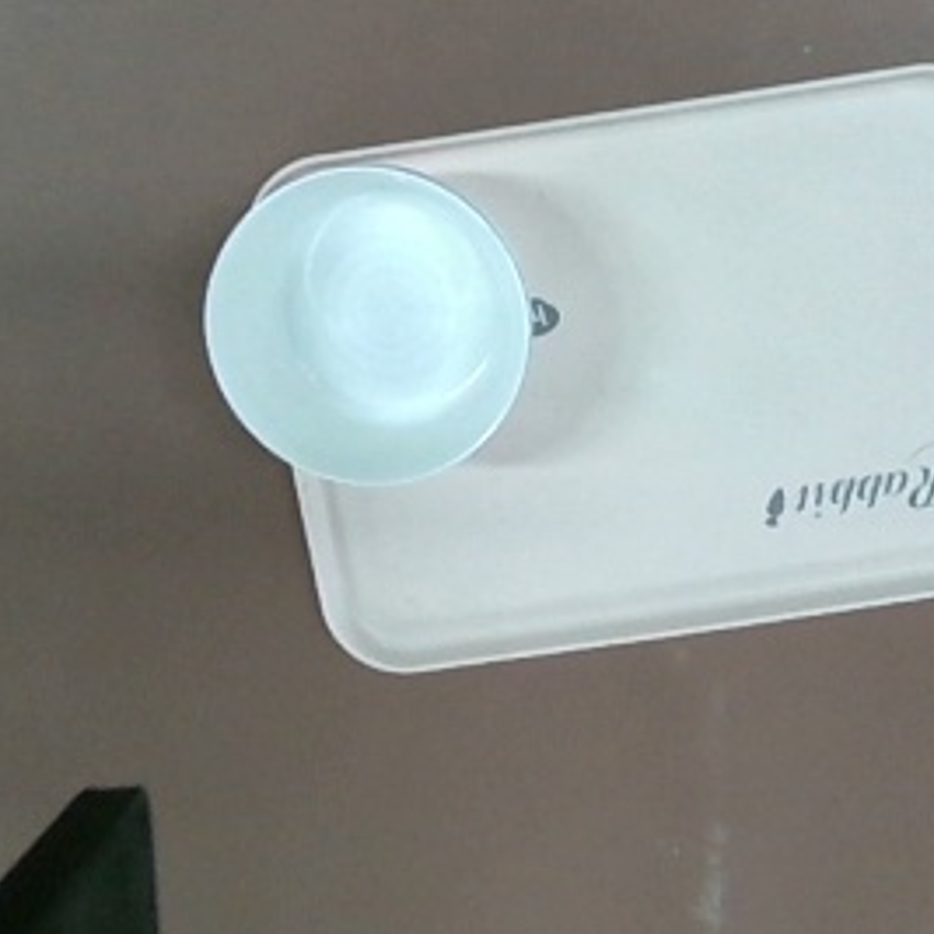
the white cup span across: 12.1 centimeters.
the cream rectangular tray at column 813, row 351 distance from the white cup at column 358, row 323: 18.4 centimeters.
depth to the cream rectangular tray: 55.8 centimeters.
